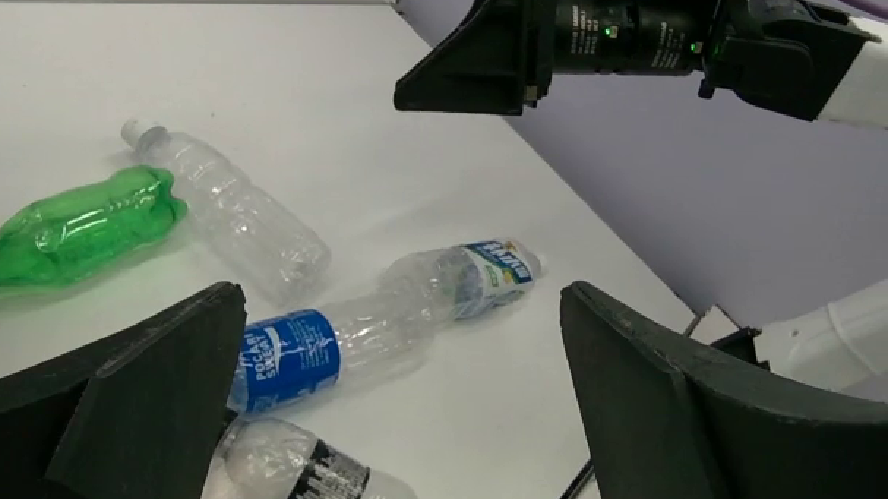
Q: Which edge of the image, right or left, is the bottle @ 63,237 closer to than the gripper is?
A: left
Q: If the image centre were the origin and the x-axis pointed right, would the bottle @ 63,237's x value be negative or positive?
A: negative
